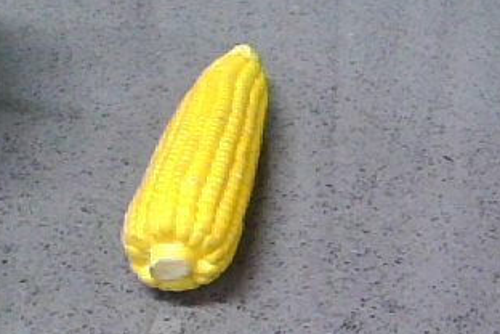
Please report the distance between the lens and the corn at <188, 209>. The distance from the camera to the corn at <188, 209> is 32.8 centimeters.
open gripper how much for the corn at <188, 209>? The corn at <188, 209> measures 4.7 centimeters across.
